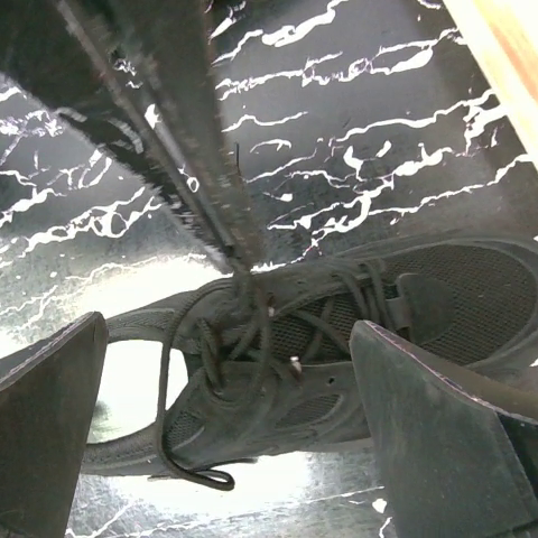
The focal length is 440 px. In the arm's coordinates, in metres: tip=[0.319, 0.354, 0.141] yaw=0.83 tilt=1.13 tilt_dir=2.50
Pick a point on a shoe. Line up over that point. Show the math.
Shoe: pixel (482, 302)
Going straight down, the gripper lands at: (235, 337)
Offset right in the picture ≈ 0.100 m
Offset up in the picture ≈ 0.015 m
Picture right, in the arm's axes = (cos(yaw), sin(yaw)) = (cos(0.83), sin(0.83)) = (0.675, 0.738)
Picture up, in the arm's axes = (-sin(yaw), cos(yaw)) = (-0.738, 0.675)
Move = offset right · picture right + offset up · picture up = 0.100 · (0.675, 0.738) + 0.015 · (-0.738, 0.675) = (0.056, 0.084) m
Goal = tip + move = (0.319, 0.354) + (0.056, 0.084) = (0.375, 0.438) m
Length of the move = √(0.056² + 0.084²) = 0.101 m
Already lined up (within 0.02 m)? 0.101 ≥ 0.02, so no
